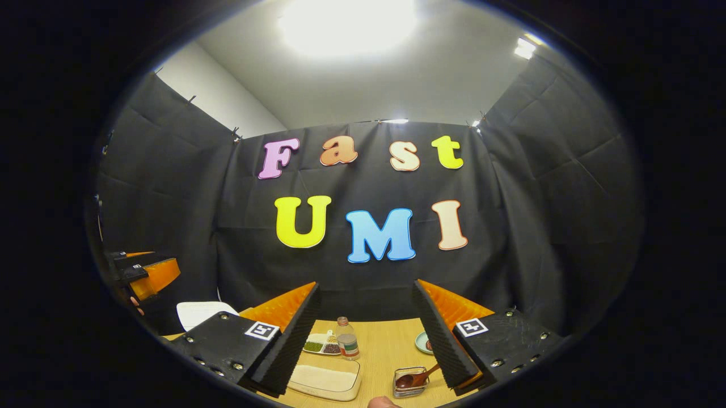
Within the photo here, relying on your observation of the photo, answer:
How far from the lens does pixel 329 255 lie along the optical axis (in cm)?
92.6

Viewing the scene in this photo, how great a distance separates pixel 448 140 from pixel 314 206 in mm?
1014

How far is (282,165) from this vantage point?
1087mm

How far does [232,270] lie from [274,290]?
328 millimetres

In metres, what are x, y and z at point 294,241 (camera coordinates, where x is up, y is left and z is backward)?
(-0.215, 0.388, -0.949)

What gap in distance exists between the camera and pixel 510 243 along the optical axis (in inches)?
27.18

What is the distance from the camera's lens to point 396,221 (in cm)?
94.5

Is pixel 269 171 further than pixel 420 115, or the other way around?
pixel 420 115

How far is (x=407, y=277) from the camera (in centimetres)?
84.2

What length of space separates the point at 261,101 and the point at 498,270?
3490 mm

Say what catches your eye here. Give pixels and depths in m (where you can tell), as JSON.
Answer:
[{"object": "small clear holder", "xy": [407, 386]}, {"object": "divided dish", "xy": [320, 344]}, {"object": "plate", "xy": [422, 341]}, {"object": "small bottle", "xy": [347, 339], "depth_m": 0.395}]

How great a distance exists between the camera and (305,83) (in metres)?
1.804

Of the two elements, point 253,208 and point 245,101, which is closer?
point 253,208

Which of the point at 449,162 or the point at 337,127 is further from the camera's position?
the point at 337,127

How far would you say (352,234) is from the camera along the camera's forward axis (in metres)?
0.949

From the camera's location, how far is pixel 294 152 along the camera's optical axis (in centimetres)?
113.8

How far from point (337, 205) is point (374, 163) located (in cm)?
37.0

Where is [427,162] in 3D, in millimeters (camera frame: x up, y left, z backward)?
(316, -395, -1061)
